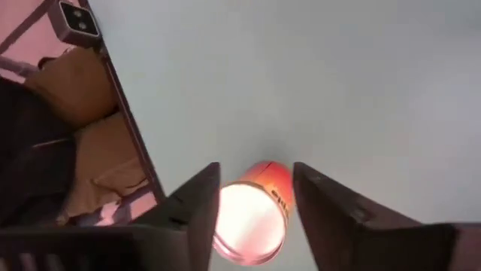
the can located at (256, 204) forward offset from the jaw tips along the approach axis	6.8 cm
the can located at (256, 204) vertical offset from gripper line, tool frame	down by 6.5 cm
